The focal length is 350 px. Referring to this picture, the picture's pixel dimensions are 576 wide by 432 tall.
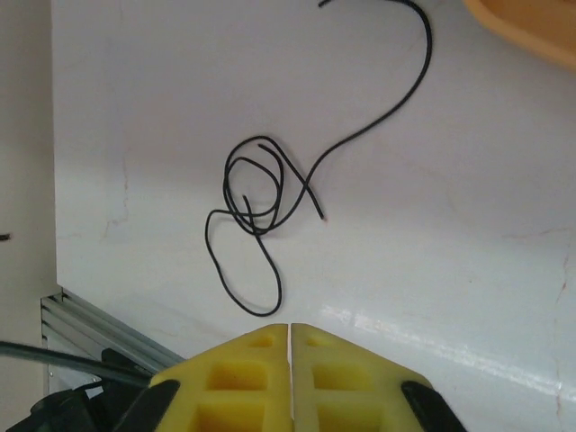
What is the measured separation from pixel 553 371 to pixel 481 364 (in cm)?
4.0

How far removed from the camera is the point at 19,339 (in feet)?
2.021

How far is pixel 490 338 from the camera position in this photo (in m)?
0.239

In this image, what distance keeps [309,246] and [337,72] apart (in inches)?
5.76

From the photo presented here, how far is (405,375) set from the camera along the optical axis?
6.6 cm

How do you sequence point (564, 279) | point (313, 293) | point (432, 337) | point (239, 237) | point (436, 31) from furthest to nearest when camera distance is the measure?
point (239, 237), point (313, 293), point (432, 337), point (436, 31), point (564, 279)

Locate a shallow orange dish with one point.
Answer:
(531, 27)

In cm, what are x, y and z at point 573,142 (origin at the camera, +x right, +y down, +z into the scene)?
(16.8, -4.3, 20.5)

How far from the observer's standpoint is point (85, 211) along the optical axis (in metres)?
0.523

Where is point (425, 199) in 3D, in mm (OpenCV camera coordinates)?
(100, -12, 254)

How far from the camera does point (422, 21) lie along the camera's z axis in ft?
0.800

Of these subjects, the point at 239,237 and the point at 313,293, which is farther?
the point at 239,237

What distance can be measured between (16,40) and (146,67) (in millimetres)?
307

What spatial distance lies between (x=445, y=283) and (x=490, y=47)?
0.160m

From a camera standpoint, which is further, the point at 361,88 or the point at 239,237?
the point at 239,237

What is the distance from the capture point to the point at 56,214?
57.5 centimetres

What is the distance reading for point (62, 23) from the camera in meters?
0.507

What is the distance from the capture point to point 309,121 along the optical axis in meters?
0.301
